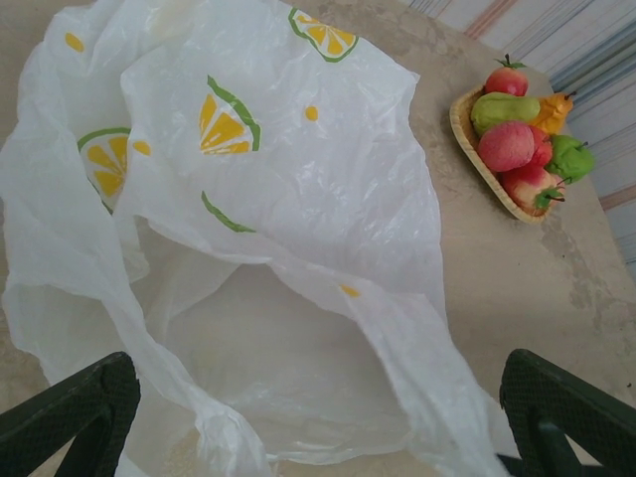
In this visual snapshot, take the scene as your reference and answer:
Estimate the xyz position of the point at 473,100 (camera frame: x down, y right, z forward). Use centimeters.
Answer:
(-19.1, 22.5, 54.3)

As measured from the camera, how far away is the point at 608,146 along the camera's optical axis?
29.03 inches

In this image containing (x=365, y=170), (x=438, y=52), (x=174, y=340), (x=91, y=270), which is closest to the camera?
(x=91, y=270)

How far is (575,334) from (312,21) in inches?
19.23

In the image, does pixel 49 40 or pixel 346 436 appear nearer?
pixel 49 40

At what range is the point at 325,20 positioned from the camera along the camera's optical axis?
46.9cm

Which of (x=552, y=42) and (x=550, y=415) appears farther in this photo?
(x=552, y=42)

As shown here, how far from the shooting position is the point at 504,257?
18.75 inches

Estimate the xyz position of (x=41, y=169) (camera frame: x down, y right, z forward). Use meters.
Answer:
(-0.031, -0.129, 0.181)

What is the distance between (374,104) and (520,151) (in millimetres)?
218

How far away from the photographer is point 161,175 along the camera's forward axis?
210mm

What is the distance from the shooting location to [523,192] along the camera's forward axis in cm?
47.5

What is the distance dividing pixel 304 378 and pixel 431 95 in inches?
16.64

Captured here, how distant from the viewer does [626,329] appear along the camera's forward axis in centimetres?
56.7

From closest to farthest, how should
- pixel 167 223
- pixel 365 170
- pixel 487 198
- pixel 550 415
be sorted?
pixel 550 415 → pixel 167 223 → pixel 365 170 → pixel 487 198

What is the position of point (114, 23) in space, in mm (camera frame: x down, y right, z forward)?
(-134, -126, 242)

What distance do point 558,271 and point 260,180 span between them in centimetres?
45.2

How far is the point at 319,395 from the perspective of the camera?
0.896ft

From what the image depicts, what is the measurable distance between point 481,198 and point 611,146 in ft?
1.45

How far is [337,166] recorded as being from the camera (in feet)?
1.07

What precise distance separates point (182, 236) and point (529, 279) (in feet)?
1.46

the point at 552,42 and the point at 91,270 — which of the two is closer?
the point at 91,270

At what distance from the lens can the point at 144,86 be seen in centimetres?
23.7
